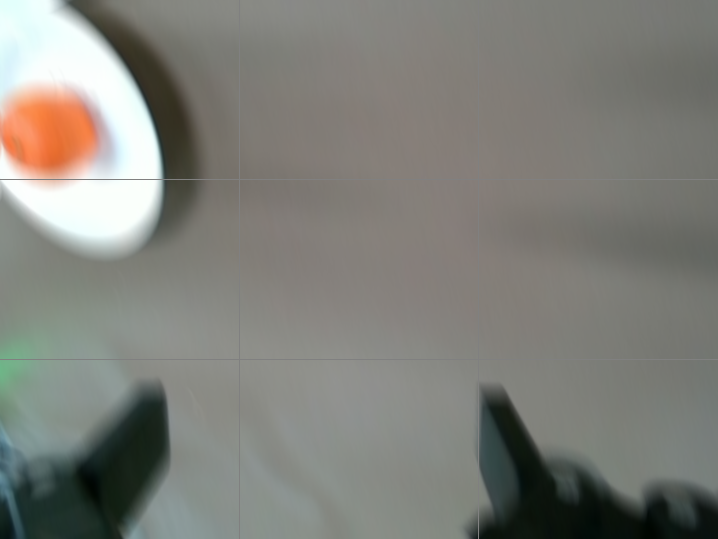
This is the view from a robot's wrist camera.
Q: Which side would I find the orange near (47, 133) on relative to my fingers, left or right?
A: Left
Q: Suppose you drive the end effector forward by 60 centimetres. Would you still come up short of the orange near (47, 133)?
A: Nope
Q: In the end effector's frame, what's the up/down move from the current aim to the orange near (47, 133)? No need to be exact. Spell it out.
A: Up: nine centimetres
